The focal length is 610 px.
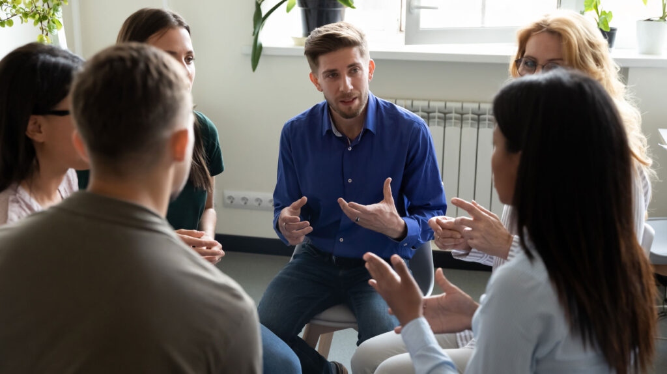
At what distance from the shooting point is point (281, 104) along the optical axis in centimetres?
341

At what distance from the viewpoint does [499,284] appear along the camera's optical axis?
1.05m

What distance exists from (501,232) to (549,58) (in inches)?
22.2

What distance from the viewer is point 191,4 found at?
11.1 feet

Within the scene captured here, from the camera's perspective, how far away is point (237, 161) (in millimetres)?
3551

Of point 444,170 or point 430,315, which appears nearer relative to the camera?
point 430,315

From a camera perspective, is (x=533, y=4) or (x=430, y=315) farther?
(x=533, y=4)

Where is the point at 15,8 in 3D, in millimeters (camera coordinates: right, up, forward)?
(-1156, 651, 2238)

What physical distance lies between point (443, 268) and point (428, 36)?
1320 mm

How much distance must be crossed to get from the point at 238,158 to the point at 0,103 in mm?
2175

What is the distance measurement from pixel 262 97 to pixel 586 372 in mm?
2630

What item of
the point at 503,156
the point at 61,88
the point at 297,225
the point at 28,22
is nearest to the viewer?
the point at 503,156

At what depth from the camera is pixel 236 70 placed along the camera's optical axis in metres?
3.42

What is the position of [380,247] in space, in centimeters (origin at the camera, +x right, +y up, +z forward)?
(16, -21, 211)

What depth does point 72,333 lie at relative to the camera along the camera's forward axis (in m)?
0.80

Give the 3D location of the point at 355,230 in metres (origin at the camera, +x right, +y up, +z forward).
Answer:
(0.08, -0.15, 2.12)

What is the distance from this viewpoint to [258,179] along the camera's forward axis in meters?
3.55

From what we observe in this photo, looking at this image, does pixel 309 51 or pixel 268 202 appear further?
pixel 268 202

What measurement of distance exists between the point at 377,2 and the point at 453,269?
161 centimetres

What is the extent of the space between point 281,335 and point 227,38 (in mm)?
1969

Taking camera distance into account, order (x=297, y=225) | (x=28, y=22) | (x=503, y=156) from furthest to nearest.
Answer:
(x=28, y=22) → (x=297, y=225) → (x=503, y=156)

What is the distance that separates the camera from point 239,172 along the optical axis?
11.7ft

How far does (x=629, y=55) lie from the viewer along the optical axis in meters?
3.04
